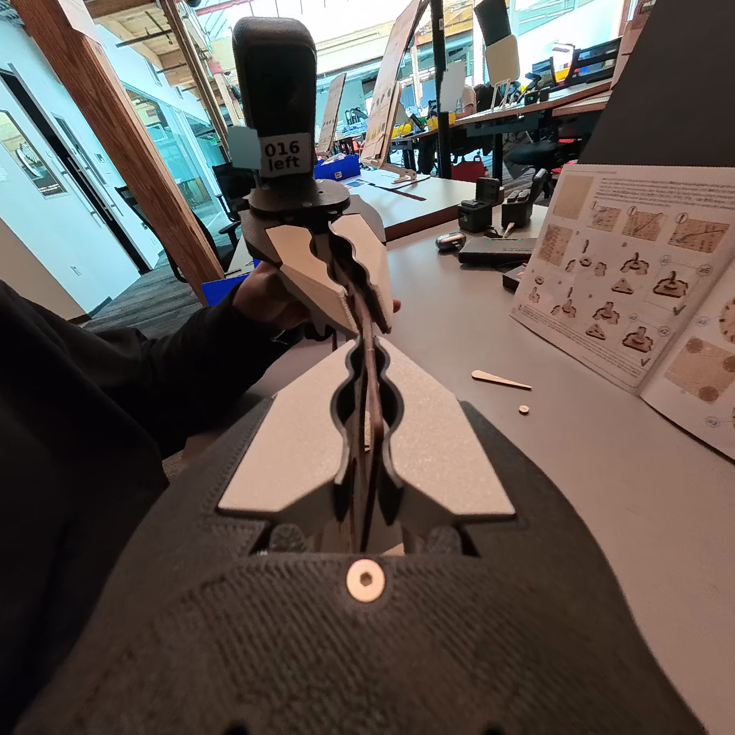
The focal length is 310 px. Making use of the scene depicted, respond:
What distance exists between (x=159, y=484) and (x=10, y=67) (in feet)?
19.352

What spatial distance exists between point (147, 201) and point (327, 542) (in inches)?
77.10

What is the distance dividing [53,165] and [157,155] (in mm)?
3660

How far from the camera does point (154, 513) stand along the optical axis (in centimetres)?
6.3

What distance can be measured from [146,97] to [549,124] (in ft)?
20.230

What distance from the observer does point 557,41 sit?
14.012 ft

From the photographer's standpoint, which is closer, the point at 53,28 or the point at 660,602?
the point at 660,602

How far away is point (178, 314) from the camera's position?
2879 mm

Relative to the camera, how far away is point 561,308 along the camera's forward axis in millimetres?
338

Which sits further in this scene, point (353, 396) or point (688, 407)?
point (688, 407)

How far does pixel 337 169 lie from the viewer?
73.26 inches

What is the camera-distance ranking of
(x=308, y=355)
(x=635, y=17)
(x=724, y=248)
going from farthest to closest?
(x=635, y=17) → (x=308, y=355) → (x=724, y=248)

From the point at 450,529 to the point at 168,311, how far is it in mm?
3596

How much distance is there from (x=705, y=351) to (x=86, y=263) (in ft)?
16.819

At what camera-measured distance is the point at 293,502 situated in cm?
6.5

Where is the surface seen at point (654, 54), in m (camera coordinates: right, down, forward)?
(0.254, -0.277, 0.273)

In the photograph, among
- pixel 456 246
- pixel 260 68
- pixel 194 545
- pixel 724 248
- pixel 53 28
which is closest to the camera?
pixel 194 545

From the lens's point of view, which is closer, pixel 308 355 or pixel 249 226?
pixel 249 226

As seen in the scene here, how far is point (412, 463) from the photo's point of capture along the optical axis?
7.4 centimetres

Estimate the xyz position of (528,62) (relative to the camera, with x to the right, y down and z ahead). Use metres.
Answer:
(2.321, -4.391, 4.446)

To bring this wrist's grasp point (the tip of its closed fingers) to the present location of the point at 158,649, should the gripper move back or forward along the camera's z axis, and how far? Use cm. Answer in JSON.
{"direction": "back", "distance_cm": 11.0}

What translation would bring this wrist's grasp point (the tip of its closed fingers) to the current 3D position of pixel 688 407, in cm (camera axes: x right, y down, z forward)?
(24.5, 4.5, 8.3)

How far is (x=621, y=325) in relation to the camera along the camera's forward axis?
0.279 metres

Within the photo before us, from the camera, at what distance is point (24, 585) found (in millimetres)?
192

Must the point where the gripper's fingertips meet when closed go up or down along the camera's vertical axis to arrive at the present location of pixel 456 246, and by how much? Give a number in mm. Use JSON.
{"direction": "up", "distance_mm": 218}

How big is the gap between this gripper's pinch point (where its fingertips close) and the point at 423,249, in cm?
58.8

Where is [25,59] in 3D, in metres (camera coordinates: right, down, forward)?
(-4.022, -3.621, 3.626)
